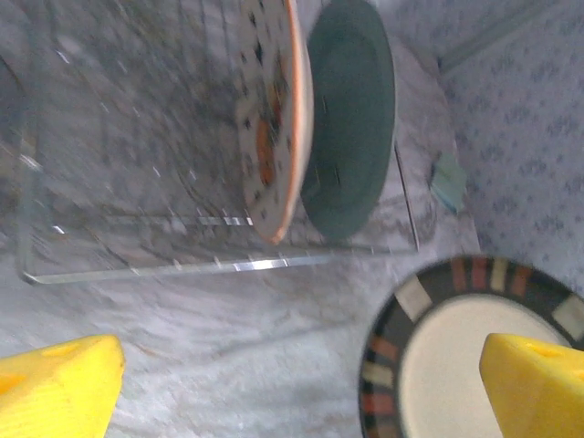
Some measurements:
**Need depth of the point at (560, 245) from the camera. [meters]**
Around 0.645 meters.

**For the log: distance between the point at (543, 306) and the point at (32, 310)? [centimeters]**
Around 39.5 centimeters.

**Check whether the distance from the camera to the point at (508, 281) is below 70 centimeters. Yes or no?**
Yes.

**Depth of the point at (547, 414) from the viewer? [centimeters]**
Around 6.9 centimeters.

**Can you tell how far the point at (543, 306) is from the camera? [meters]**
Around 0.291 meters.

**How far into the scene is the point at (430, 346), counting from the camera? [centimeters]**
Around 27.2 centimeters.

